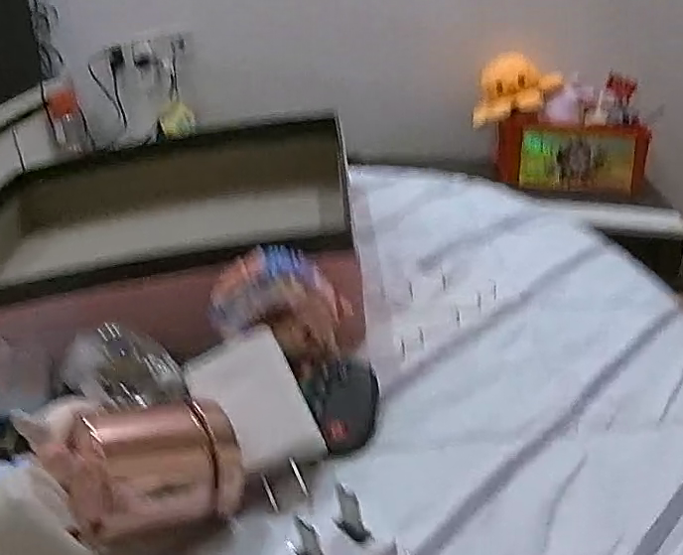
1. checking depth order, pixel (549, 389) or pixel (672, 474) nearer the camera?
pixel (672, 474)
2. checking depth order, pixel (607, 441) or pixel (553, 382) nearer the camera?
pixel (607, 441)
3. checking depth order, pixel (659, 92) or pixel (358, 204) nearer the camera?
pixel (358, 204)
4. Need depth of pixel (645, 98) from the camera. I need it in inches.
approx. 52.9 in
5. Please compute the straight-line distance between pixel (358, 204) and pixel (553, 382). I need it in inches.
approx. 9.0 in
